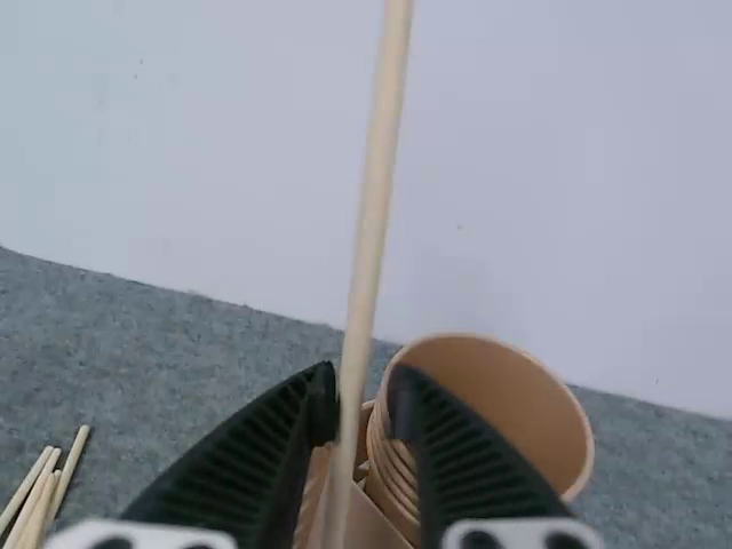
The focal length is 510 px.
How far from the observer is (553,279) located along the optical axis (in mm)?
442

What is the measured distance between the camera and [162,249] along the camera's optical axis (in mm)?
451

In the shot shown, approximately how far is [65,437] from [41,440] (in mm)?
13

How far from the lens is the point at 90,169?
0.415 metres

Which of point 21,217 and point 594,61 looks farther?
point 21,217

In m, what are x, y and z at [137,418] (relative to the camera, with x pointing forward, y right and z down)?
(0.354, -0.164, 0.097)

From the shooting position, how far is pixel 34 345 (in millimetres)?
382

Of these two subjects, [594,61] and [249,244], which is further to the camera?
[249,244]

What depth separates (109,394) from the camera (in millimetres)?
364

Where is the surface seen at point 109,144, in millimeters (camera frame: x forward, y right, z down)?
(402, -209, -101)

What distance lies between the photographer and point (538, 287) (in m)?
0.447

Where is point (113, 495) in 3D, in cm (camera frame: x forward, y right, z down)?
(30.7, -15.7, 13.1)

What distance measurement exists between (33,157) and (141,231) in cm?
9.7

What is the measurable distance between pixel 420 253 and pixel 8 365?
12.42 inches

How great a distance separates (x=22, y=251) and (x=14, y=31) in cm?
19.1

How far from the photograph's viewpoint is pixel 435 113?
372mm

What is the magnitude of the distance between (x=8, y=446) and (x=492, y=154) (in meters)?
0.374

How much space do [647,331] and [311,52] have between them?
0.368m

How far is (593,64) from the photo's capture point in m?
0.348

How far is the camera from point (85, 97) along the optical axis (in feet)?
1.259
